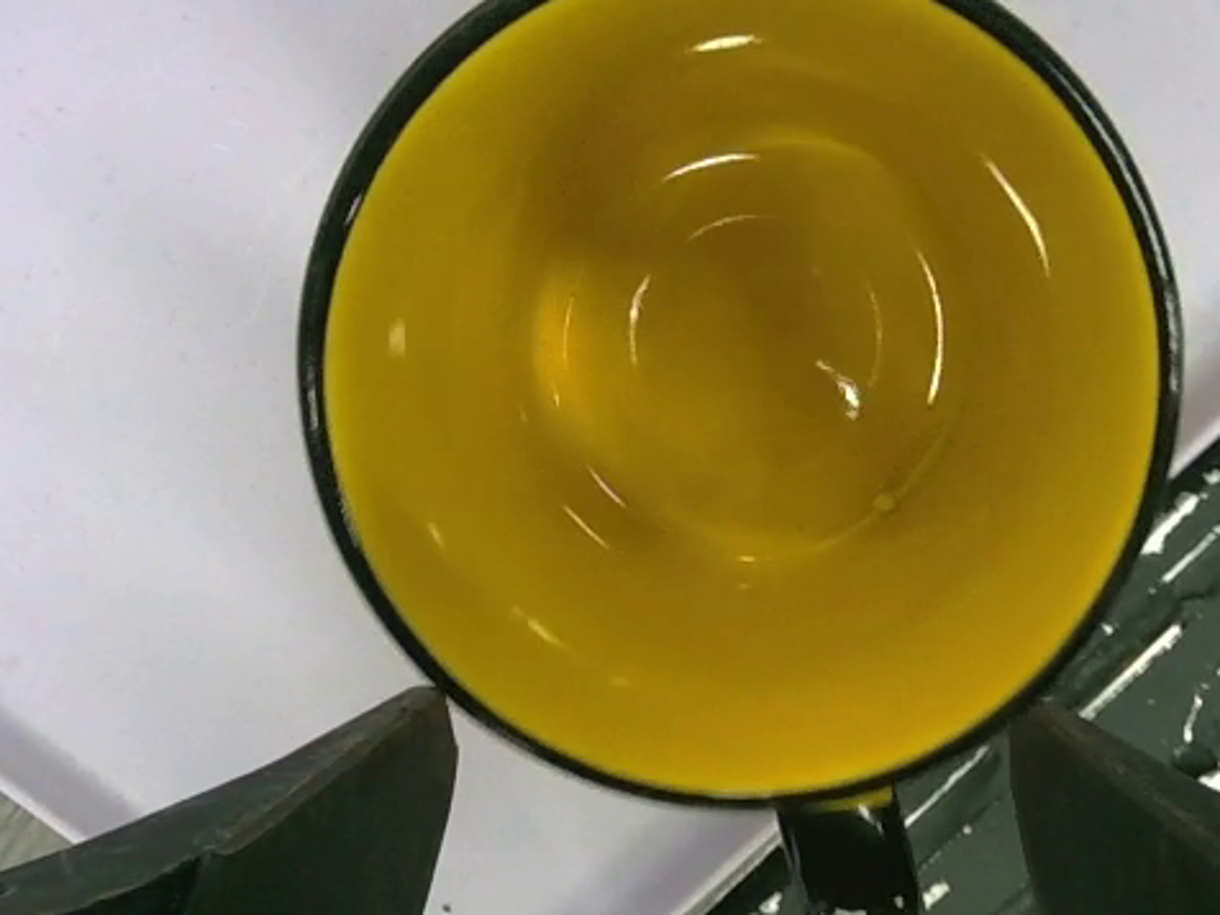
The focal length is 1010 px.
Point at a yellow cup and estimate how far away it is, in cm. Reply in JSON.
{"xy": [739, 319], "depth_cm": 17.2}
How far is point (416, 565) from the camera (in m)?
0.112
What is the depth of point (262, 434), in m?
0.189
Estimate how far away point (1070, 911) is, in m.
0.122
